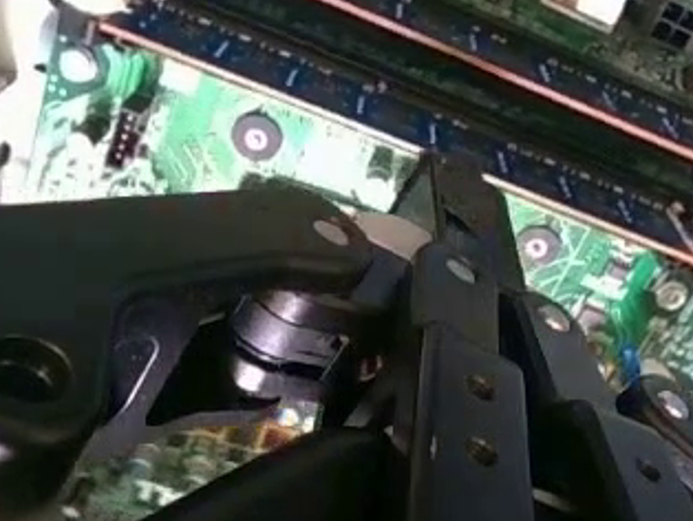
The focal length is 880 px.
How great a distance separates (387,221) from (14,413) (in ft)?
0.244

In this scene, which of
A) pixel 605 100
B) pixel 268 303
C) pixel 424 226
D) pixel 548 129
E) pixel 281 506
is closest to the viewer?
pixel 281 506

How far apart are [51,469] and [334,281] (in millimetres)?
45

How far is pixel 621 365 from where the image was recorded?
0.221 metres

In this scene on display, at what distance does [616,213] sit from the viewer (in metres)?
0.185

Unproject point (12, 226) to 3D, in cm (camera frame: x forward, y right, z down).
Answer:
(8.5, -3.1, -0.3)

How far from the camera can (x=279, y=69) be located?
0.180 m

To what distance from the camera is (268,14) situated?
19.3 centimetres

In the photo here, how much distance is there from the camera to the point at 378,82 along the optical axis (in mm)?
190

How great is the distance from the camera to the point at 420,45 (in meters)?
0.189

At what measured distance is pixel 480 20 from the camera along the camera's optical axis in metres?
0.188

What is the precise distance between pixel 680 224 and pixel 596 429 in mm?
116

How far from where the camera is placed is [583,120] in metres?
0.197

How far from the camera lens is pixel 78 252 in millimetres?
86

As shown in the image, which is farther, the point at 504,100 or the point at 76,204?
the point at 504,100

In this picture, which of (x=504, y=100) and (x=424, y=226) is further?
(x=504, y=100)

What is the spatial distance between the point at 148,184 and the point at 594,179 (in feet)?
0.356

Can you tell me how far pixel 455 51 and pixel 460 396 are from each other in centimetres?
9.6

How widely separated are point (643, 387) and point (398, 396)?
41mm

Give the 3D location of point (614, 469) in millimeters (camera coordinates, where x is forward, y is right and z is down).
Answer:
(87, 27, 21)

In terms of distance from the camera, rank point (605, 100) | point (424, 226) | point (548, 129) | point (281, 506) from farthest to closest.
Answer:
point (548, 129) > point (605, 100) > point (424, 226) > point (281, 506)

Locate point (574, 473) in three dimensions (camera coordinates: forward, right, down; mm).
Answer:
(92, 25, 23)

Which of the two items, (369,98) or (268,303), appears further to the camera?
(369,98)
